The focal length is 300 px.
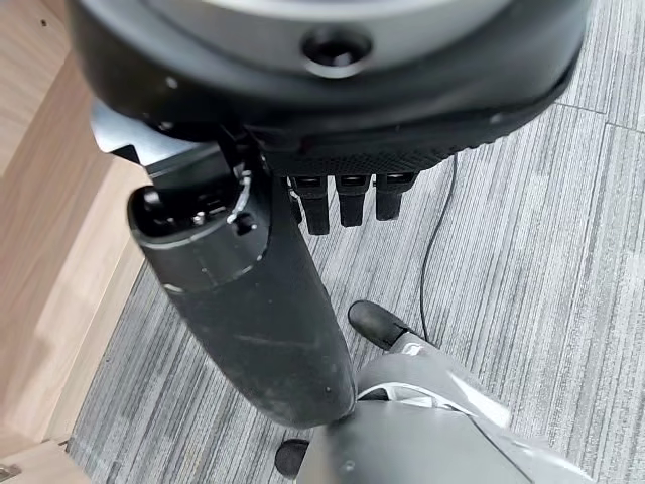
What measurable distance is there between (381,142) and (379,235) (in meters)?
0.559

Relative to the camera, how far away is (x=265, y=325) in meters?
0.091

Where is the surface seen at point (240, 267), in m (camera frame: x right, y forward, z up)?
(-0.020, 0.077, -0.003)

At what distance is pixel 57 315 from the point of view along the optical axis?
560mm

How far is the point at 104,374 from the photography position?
1.987 feet

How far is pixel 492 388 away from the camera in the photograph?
21.31 inches

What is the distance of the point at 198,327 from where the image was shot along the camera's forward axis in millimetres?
89

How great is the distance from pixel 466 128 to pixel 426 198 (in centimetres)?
59.6

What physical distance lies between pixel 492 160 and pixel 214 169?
0.687 meters

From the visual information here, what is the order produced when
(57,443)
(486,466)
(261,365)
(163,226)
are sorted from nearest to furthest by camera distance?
(163,226) < (261,365) < (486,466) < (57,443)

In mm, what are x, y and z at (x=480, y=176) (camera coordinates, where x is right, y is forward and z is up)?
(321, 616, 156)

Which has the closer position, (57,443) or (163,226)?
(163,226)

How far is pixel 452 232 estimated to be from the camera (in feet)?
1.981

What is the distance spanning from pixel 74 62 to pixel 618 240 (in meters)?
1.161

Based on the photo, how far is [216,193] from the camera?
71 mm

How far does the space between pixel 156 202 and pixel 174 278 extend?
1.9cm

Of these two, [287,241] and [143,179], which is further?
[143,179]

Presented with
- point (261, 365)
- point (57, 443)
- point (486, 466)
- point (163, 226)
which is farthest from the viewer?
point (57, 443)

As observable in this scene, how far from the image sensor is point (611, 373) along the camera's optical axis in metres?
0.526

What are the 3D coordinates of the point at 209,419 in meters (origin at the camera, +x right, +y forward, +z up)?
(-0.209, 0.575, -0.310)

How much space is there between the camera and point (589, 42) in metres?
0.646

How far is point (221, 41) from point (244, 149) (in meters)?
0.027

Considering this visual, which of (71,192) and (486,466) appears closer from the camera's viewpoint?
(486,466)
